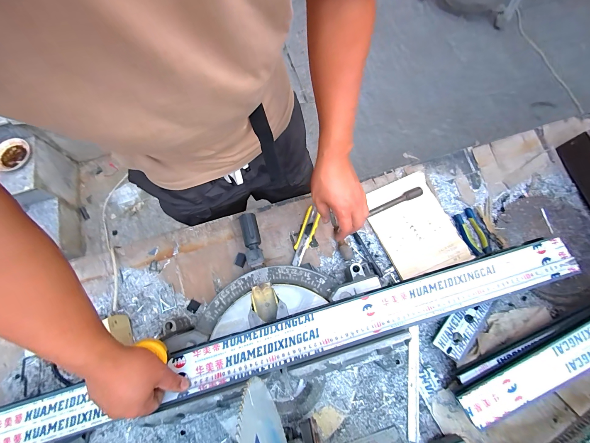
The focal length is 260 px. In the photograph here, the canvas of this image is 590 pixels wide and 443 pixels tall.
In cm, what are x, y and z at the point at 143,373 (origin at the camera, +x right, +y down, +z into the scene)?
(-22.4, 22.4, 38.1)

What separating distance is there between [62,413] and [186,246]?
0.356 metres

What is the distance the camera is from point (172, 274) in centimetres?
62.0

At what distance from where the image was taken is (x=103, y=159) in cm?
153.6

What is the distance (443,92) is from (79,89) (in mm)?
1803

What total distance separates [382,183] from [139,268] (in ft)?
2.119

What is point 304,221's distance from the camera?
631mm

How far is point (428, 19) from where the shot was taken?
5.589 feet

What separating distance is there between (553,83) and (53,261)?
219.2 centimetres

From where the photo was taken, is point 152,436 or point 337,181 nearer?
point 337,181

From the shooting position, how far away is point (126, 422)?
533 mm

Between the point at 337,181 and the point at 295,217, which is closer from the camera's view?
the point at 337,181

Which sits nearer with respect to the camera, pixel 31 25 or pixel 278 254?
pixel 31 25

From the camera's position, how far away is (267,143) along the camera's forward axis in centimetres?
44.2

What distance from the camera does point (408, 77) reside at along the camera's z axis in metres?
1.604

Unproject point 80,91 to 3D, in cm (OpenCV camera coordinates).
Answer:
(-18.1, -10.9, 21.7)

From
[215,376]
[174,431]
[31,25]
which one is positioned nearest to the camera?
[31,25]

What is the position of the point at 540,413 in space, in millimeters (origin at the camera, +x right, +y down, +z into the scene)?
(492, 384, 515)

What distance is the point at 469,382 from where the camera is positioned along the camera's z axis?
0.497 metres

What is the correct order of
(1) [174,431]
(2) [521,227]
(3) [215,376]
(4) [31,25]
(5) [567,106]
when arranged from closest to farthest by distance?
(4) [31,25], (3) [215,376], (1) [174,431], (2) [521,227], (5) [567,106]

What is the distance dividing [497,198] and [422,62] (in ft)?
4.546

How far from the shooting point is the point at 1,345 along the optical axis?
0.591 meters

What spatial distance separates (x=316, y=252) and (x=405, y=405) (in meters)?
0.359
